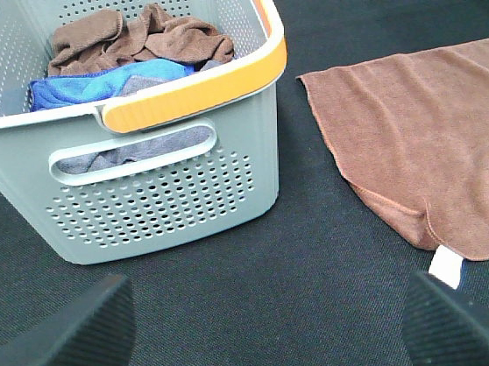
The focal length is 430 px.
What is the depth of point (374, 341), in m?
0.36
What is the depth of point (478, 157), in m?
0.48
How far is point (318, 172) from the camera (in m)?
0.49
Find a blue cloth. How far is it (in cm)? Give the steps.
Position in the image: (95, 83)
Edges: (31, 95), (192, 69)
Apparent size = √((192 - 31)² + (95 - 69)²) = 163 px
Physical size ≈ 18.5 cm
Depth = focal length × physical size / apparent size = 430 × 18.5 / 163 = 48.8 cm
